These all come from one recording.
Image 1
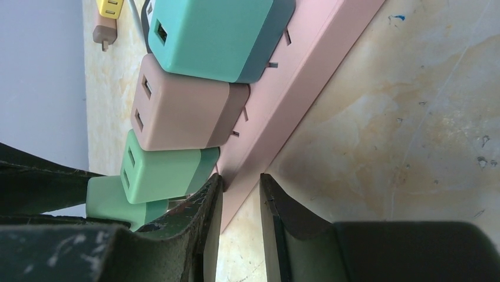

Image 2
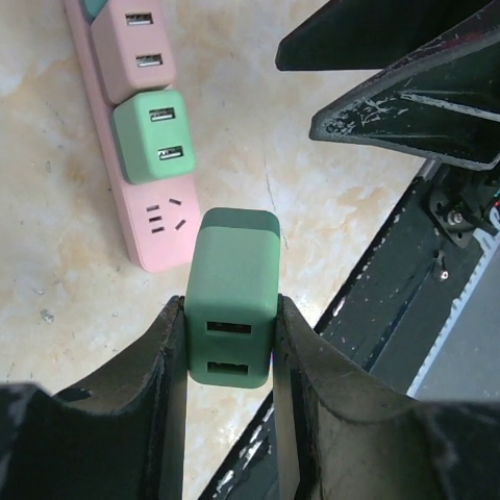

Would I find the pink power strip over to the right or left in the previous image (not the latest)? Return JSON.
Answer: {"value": "right"}
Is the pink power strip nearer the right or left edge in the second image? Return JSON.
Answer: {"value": "left"}
